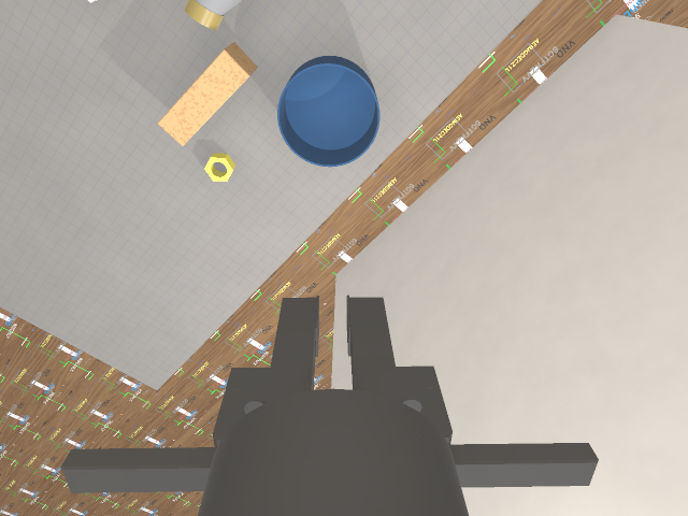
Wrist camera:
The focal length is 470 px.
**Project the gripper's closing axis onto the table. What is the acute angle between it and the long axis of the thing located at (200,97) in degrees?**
43 deg.

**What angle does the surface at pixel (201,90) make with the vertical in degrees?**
90 deg.

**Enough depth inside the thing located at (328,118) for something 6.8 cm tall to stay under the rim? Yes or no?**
No.

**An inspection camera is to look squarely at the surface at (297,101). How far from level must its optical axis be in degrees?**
90 deg.

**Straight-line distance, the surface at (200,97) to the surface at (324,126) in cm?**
12.1 cm.

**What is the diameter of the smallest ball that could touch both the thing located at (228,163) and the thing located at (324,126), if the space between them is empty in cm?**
7.2 cm.

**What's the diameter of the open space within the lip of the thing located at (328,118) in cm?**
9.0 cm.

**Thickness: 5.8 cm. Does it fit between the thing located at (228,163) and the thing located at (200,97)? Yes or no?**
No.

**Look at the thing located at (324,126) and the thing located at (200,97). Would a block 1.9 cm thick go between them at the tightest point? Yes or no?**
Yes.

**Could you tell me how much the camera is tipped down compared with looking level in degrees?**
58 deg.

